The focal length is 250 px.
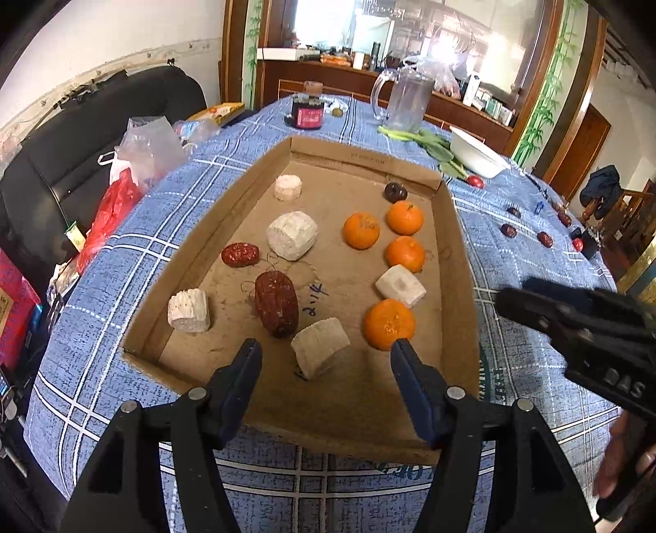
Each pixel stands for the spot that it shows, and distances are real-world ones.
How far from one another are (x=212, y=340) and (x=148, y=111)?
1112 millimetres

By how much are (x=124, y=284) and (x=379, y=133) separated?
49.0 cm

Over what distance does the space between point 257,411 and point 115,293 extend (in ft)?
0.469

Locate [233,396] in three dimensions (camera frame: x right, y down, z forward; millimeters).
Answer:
(-31, 40, 73)

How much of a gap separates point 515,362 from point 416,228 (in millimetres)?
162

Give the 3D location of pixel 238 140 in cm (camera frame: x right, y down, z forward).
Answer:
(-13.0, -20.0, 31.6)

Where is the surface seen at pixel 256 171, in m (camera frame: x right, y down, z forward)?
(-0.071, -0.107, 0.234)

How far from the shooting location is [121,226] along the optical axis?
19.2cm

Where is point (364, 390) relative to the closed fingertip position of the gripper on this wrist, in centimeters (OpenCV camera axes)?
(2.4, 3.8, 1.6)

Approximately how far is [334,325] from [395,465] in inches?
3.93

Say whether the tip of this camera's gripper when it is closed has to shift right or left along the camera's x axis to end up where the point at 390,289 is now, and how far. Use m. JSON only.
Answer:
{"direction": "right", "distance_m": 0.046}

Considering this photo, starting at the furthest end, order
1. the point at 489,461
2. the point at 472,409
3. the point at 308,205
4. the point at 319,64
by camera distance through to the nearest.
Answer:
the point at 319,64 → the point at 308,205 → the point at 489,461 → the point at 472,409

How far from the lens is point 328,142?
0.926ft

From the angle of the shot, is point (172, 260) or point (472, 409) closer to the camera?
point (472, 409)

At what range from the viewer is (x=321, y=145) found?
0.286 metres

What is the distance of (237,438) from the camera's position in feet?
0.388

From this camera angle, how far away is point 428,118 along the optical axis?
826mm

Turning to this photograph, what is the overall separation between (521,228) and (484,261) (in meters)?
0.171

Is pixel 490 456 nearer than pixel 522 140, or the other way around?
pixel 490 456

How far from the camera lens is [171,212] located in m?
0.211

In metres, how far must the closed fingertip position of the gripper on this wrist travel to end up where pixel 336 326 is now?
0.016

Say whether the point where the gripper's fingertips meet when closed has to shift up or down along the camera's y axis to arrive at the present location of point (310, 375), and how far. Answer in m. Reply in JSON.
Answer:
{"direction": "down", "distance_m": 0.022}

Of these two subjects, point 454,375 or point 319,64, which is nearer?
point 454,375

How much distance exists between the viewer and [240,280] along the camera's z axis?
0.184 metres

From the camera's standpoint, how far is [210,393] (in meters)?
0.071

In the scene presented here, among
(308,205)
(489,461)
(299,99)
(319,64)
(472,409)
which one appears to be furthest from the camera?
(319,64)

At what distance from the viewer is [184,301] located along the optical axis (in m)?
0.136
